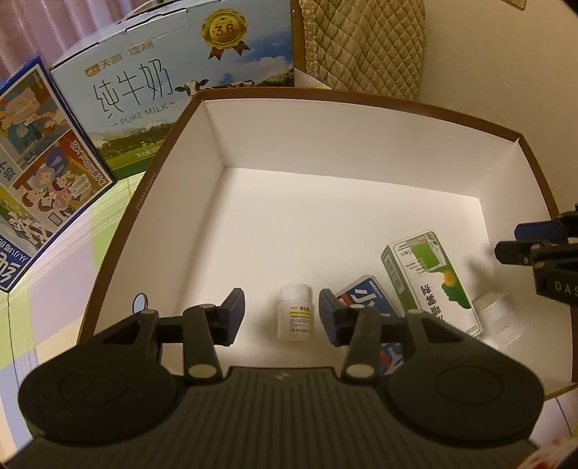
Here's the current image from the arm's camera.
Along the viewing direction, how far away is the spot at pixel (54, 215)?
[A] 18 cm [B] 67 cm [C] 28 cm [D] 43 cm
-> C
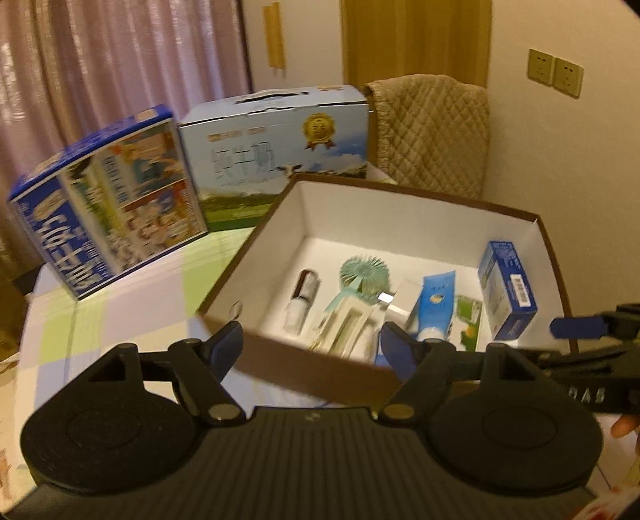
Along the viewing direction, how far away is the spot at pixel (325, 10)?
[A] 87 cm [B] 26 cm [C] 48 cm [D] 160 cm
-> C
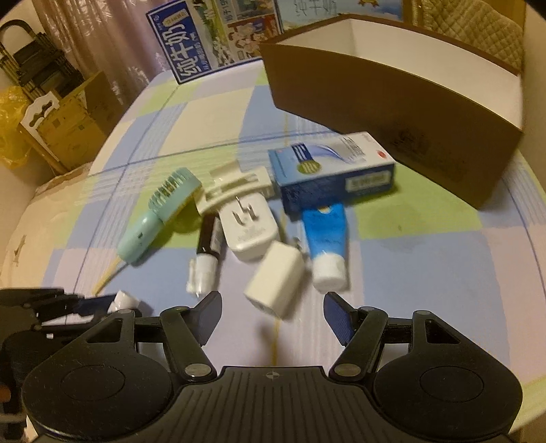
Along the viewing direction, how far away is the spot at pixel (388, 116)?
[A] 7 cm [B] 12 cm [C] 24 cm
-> C
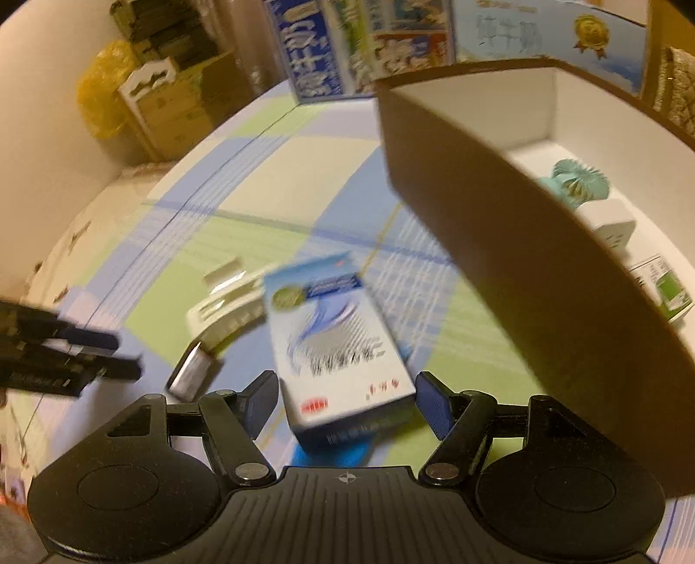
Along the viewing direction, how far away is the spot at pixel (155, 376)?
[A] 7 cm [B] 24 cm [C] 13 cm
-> B
